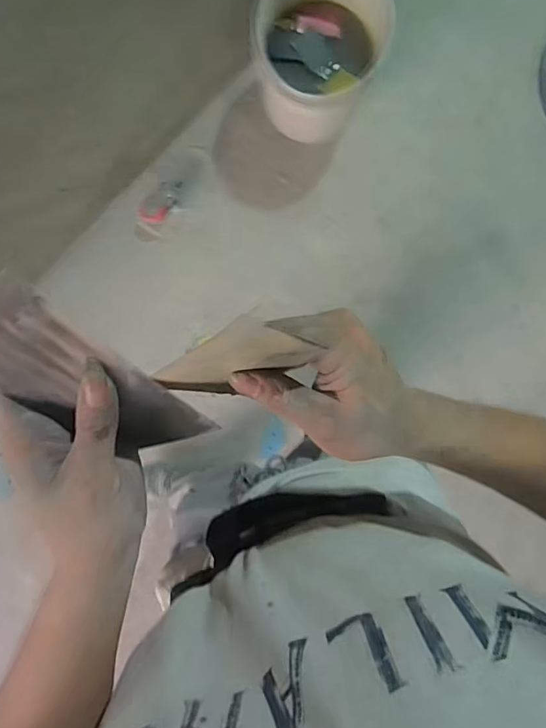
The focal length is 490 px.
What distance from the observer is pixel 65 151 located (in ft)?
3.35

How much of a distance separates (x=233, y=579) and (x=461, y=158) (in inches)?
53.80

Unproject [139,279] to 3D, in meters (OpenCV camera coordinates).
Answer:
(-0.363, -0.234, 1.341)

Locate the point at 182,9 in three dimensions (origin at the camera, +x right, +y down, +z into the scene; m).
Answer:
(-0.186, -0.729, 0.973)

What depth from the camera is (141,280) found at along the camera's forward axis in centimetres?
134.3

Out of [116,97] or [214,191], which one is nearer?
[116,97]

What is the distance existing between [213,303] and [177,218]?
0.25 metres

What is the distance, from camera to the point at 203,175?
1.33 meters

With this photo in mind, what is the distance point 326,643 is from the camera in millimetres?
279

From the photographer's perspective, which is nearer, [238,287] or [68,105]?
[68,105]

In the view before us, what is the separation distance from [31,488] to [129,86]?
1004mm

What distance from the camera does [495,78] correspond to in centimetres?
130.9

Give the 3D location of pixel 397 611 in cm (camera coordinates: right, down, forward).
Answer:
(6.9, 13.6, 27.9)

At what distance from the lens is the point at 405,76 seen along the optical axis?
1302 mm

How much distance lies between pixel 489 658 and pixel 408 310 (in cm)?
134.3

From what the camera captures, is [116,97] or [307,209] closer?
[116,97]

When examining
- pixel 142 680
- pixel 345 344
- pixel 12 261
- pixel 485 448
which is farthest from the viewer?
pixel 12 261

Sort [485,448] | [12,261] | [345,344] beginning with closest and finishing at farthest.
[345,344], [485,448], [12,261]

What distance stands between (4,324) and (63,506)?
0.10 meters

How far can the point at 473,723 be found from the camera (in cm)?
21.0

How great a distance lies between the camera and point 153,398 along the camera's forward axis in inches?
11.36

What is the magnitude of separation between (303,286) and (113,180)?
542mm

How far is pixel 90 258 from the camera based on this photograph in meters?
1.30
